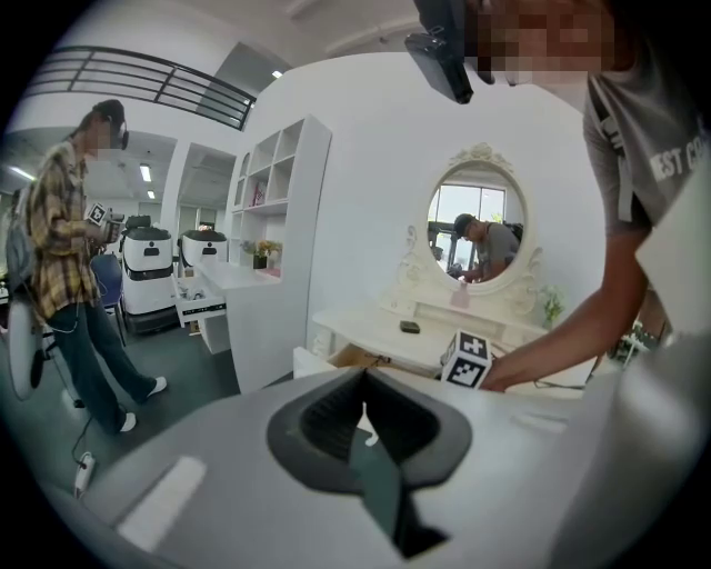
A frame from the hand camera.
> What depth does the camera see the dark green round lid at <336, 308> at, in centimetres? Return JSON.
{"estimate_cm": null}
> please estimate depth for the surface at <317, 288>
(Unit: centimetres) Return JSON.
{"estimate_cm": 118.6}
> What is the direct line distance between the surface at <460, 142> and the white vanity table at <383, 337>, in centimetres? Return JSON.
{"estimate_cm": 100.6}
